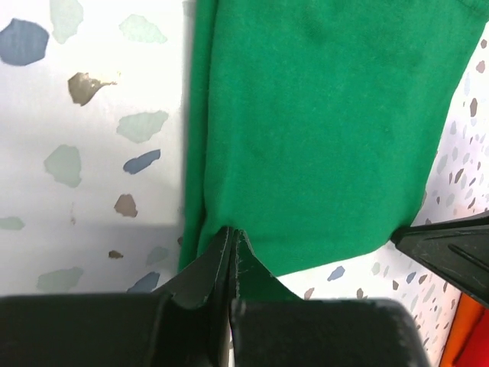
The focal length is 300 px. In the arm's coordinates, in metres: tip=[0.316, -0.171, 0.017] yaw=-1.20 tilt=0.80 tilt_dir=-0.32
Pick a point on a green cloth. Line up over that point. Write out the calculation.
Green cloth: at (319, 97)
Spot straight below the gripper: (223, 229)
Error right in the image ≈ 0.053 m
Error up in the image ≈ 0.067 m
Image right, in the arm's axes = (cos(yaw), sin(yaw)) = (cos(-1.20), sin(-1.20)) = (0.362, -0.932)
Image up, in the arm's axes = (-sin(yaw), cos(yaw)) = (0.932, 0.362)
Move = error right · image right + error up · image up = 0.053 · (0.362, -0.932) + 0.067 · (0.932, 0.362) = (0.082, -0.025) m
Goal = tip + move = (0.316, -0.171) + (0.082, -0.025) = (0.398, -0.196) m
Distance to move = √(0.082² + (-0.025)²) = 0.086 m
Lined up already (within 0.02 m)? 0.086 ≥ 0.02, so no
